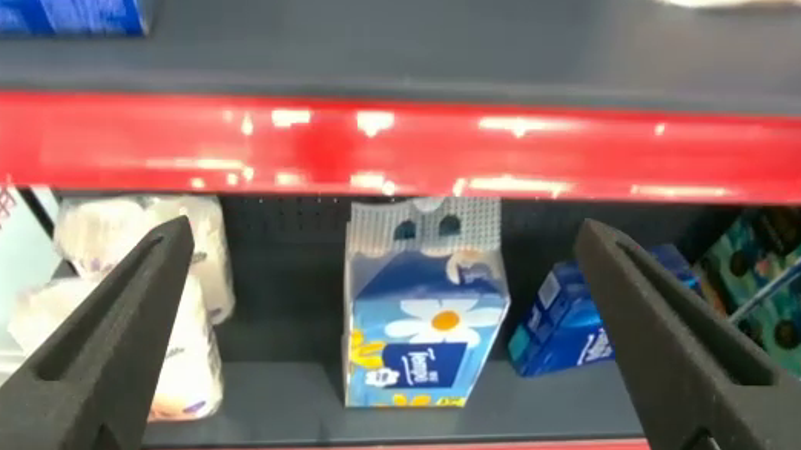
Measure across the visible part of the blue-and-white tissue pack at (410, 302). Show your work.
True size ≈ 13.8 cm
Edges: (346, 302), (508, 302)
Size in the image = 508 − 346 = 162 px
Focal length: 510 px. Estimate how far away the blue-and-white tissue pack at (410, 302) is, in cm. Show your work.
Depth = focal length × true size / size in the image = 510 × 13.8 / 162 = 43.4 cm
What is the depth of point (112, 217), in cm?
53.9
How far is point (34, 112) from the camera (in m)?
0.21
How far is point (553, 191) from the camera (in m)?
0.23
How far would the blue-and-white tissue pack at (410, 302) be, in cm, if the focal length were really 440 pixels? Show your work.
Depth = focal length × true size / size in the image = 440 × 13.8 / 162 = 37.5 cm
